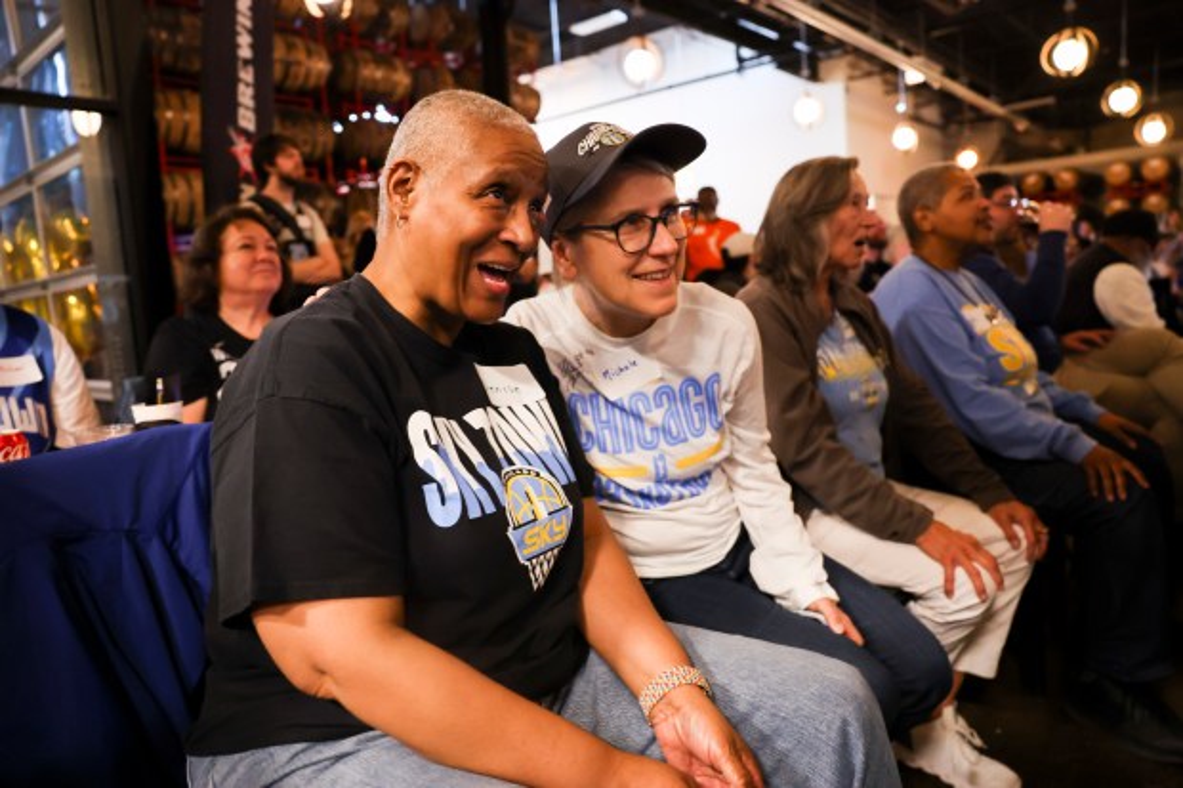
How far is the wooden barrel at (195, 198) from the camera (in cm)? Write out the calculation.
Opposite edges: (191, 168), (196, 228)
Actual span ≈ 35.5 cm
Apparent span = √((196 - 191)² + (228 - 168)²) = 60 px
Focal length ≈ 830 px
Depth = focal length · actual span / apparent span = 830 · 35.5 / 60 = 491.1 cm
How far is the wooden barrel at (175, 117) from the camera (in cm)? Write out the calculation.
Opposite edges: (178, 89), (178, 150)
Actual span ≈ 36.1 cm
Apparent span = 150 - 89 = 61 px
Depth = focal length · actual span / apparent span = 830 · 36.1 / 61 = 491.2 cm
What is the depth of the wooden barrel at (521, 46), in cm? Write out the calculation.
Opposite edges: (520, 25), (520, 74)
Actual span ≈ 39.9 cm
Apparent span = 74 - 25 = 49 px
Depth = focal length · actual span / apparent span = 830 · 39.9 / 49 = 675.9 cm
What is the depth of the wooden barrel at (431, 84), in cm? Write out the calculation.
Opposite edges: (412, 84), (456, 84)
Actual span ≈ 34.0 cm
Apparent span = 456 - 412 = 44 px
Depth = focal length · actual span / apparent span = 830 · 34.0 / 44 = 641.4 cm
